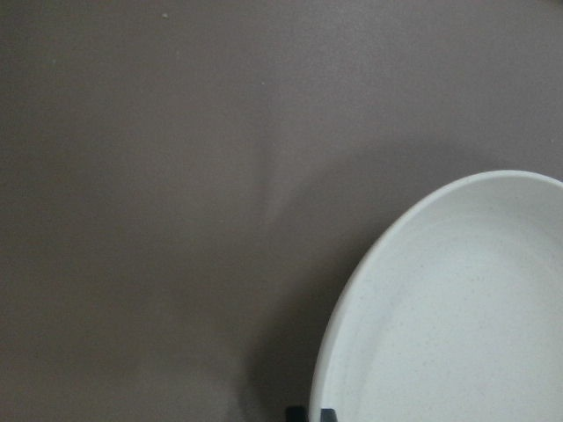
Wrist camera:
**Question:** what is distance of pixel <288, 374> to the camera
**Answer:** 0.177 meters

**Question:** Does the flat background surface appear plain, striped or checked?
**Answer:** Plain

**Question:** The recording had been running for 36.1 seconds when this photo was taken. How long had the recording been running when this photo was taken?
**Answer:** The recording had been running for 36.1 seconds.

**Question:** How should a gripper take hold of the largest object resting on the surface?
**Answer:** Gently, by its rim

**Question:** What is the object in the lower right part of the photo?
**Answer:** A white plate or shallow bowl

